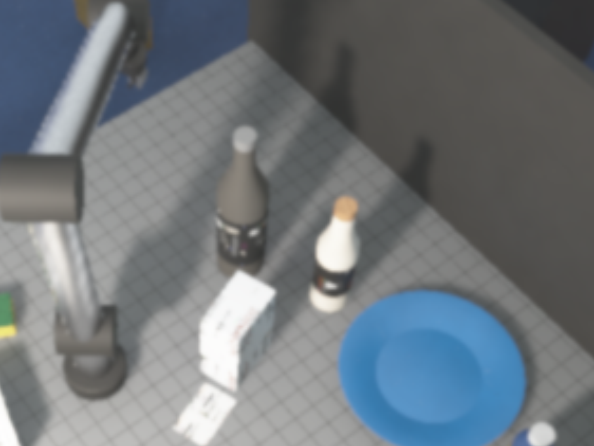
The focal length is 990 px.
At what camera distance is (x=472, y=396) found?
146.2 centimetres

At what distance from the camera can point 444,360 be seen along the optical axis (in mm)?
1493

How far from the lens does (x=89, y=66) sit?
3.905 feet

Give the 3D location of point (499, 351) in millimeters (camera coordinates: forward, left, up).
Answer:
(1496, -298, -191)

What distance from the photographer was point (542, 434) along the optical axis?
128.7 cm

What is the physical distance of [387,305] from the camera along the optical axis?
1525mm

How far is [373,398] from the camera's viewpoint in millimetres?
1442

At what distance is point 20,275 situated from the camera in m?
1.531

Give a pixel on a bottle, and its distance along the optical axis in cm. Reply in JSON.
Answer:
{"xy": [242, 210], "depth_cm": 140.3}

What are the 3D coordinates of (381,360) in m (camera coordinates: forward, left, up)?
(1.485, -0.125, -0.204)

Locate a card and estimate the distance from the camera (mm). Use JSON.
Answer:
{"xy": [203, 415], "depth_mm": 1416}

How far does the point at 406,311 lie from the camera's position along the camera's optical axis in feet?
5.010
